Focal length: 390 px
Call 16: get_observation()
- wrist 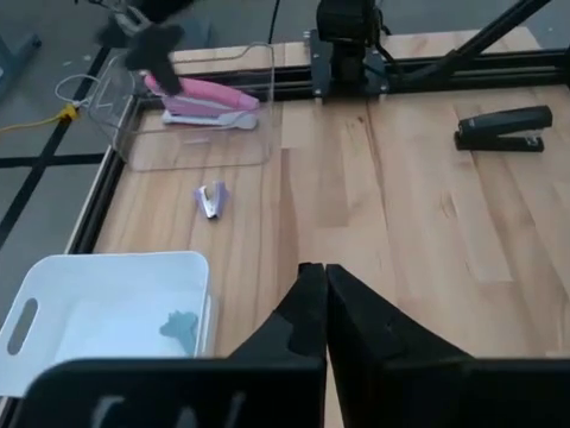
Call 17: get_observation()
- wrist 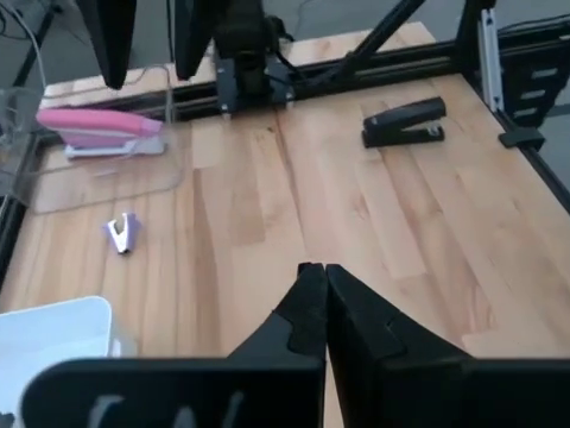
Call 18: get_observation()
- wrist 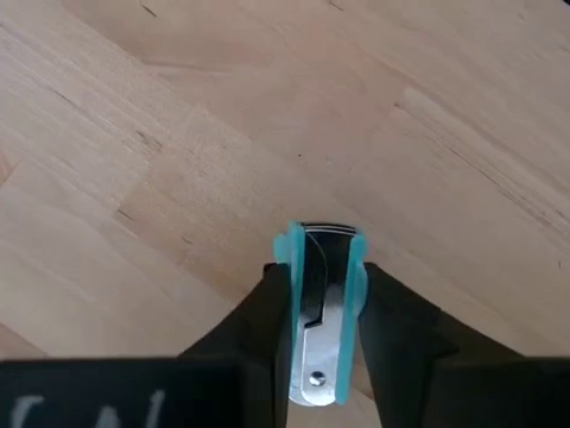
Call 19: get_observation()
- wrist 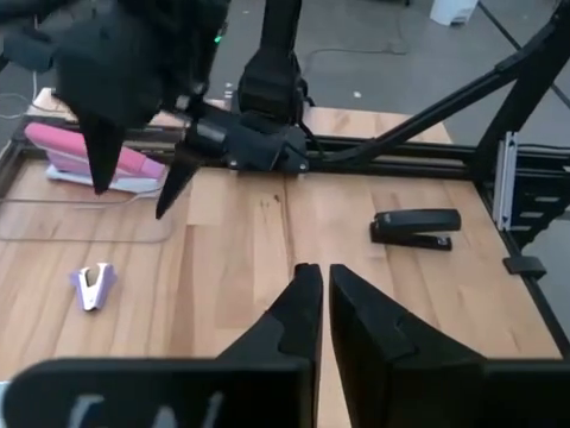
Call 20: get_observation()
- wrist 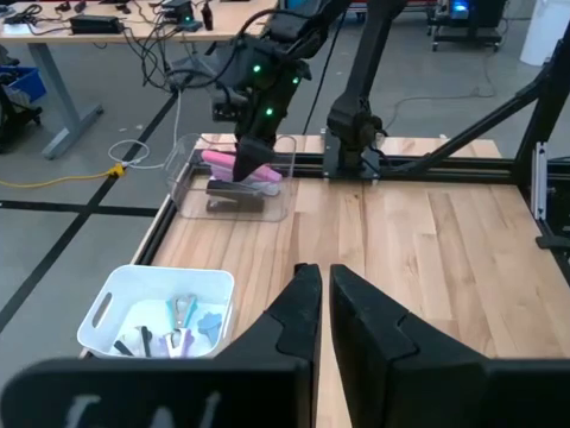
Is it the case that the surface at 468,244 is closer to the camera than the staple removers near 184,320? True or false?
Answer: false
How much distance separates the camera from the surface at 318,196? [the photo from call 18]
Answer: Somewhere near 129 millimetres.
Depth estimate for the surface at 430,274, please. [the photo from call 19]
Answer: 525 millimetres from the camera.
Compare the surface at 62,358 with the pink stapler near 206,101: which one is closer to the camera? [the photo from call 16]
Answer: The surface at 62,358 is closer.
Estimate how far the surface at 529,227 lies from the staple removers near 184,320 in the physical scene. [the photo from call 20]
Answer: I'd say 653 millimetres.
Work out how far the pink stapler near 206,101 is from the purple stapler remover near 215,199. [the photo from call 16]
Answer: ~170 millimetres
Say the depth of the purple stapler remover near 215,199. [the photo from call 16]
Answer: Close to 529 millimetres.
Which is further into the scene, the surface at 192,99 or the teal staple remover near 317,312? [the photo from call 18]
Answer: The surface at 192,99 is farther.
